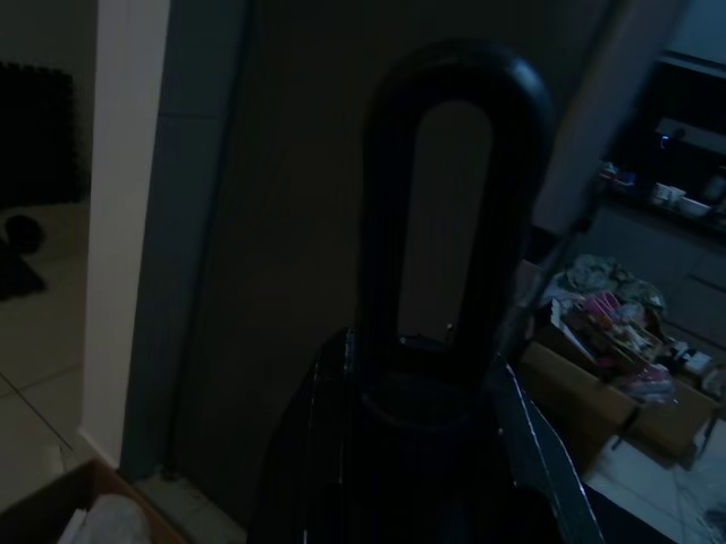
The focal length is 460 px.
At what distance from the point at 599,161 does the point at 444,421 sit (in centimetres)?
50.0

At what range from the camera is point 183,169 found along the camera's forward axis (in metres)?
0.689

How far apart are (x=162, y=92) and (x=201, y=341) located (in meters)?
0.448

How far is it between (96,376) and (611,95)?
3.051 feet

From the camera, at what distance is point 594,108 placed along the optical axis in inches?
18.89

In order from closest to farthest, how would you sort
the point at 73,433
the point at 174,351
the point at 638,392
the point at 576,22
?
1. the point at 576,22
2. the point at 174,351
3. the point at 73,433
4. the point at 638,392

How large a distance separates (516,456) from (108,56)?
74.4 centimetres

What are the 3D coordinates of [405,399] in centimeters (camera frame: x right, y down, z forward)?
(0.6, 2.0, 7.4)

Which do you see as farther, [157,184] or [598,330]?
[598,330]

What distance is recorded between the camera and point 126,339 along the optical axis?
0.783 m

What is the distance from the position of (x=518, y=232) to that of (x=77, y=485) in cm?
101.5

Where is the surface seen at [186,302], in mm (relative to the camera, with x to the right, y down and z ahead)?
(-327, 56, 837)

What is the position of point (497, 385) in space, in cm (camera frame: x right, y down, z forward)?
(2.2, 1.9, 7.8)

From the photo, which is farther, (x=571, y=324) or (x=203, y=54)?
(x=571, y=324)

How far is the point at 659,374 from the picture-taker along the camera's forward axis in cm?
140.9

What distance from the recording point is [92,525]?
2.523 feet

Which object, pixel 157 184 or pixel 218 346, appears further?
pixel 218 346

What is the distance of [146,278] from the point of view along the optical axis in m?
0.738

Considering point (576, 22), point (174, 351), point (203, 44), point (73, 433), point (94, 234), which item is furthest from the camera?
point (73, 433)

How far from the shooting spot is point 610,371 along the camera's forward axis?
1408 mm

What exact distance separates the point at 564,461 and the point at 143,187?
2.312ft

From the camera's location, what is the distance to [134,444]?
92.1 centimetres

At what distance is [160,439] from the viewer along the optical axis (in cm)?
98.1
